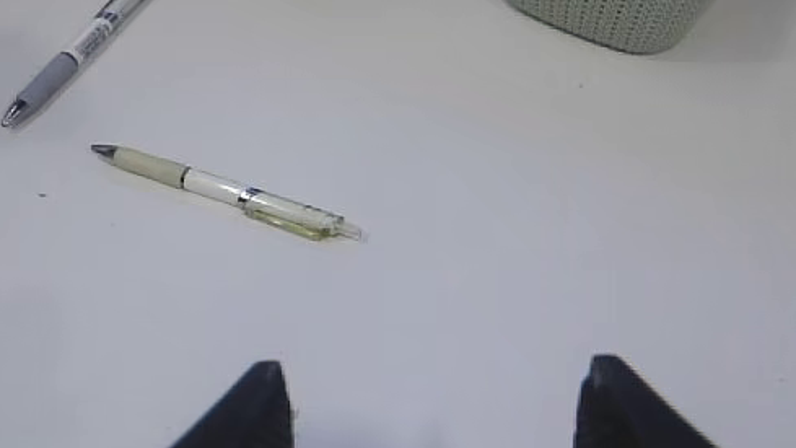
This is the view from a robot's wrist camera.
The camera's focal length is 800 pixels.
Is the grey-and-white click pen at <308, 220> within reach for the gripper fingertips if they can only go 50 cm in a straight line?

Yes.

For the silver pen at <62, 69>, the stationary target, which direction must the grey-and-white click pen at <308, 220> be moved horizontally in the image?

left

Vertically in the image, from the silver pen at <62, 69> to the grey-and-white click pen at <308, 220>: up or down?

down

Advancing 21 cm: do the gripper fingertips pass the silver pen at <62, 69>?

No.

